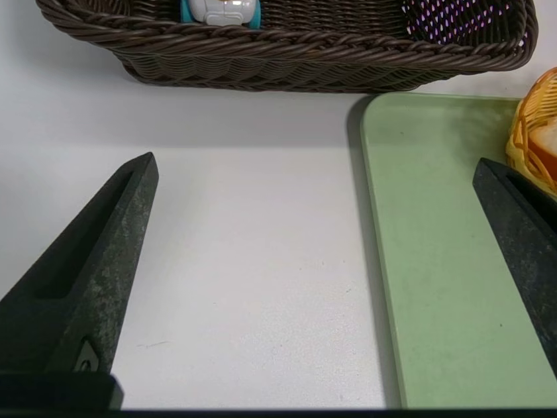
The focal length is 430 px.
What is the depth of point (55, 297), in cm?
7.4
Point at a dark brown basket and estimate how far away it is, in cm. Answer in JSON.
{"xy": [395, 14], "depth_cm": 37.4}
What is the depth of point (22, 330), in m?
0.067
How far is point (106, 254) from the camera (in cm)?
8.4
